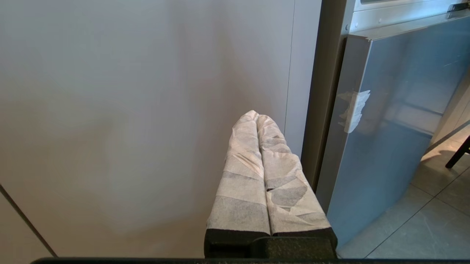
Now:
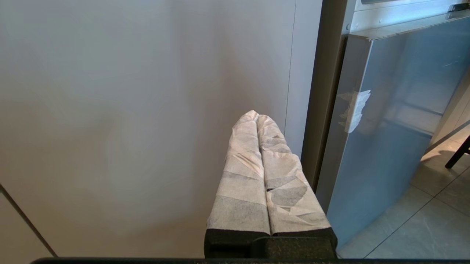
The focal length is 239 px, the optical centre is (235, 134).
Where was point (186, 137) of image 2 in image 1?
[186, 138]
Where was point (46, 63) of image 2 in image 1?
[45, 64]
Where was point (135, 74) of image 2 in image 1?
[135, 75]
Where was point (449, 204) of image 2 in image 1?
[450, 204]
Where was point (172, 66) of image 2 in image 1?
[171, 67]
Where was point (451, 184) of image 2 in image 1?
[451, 184]
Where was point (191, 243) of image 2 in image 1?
[191, 243]
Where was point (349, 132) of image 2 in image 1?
[348, 133]
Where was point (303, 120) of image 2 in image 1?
[302, 120]
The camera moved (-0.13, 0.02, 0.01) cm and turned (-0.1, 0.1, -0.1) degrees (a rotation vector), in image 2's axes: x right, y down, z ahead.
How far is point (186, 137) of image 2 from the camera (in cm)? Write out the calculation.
Match in image 1: (186, 138)
Lens distortion: small
With the camera's turn undone = (186, 138) rotated by (0.1, -0.1, 0.1) degrees = (186, 137)
Parallax in x = 186 − 186 = 0 px, too small to triangulate
Depth ≈ 40.1 cm
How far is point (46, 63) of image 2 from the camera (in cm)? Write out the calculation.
Match in image 1: (45, 64)
Lens distortion: small
With the camera's turn undone = (45, 64) rotated by (0.1, -0.1, 0.1) degrees = (44, 63)
Parallax in x = 44 − 46 = -2 px, too small to triangulate
Depth ≈ 25.5 cm
